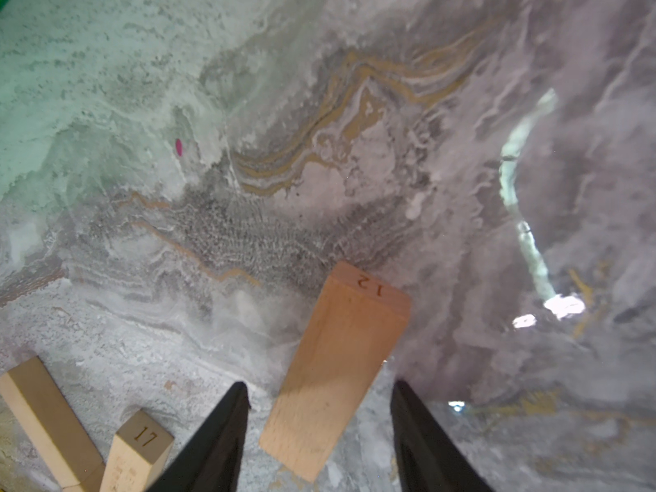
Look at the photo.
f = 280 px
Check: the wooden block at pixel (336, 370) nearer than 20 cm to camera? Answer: Yes
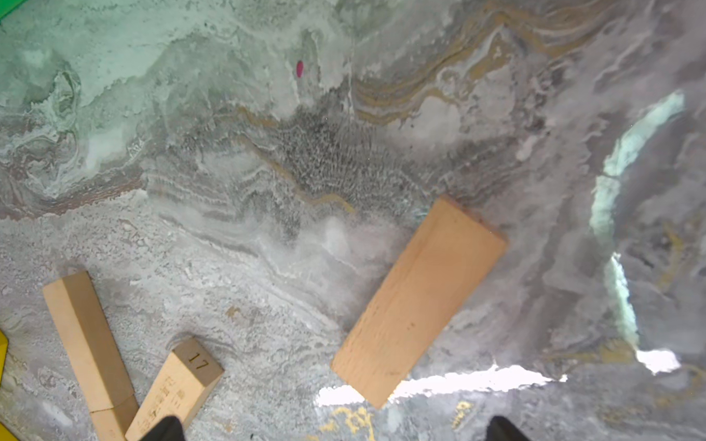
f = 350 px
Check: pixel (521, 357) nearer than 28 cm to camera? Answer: Yes
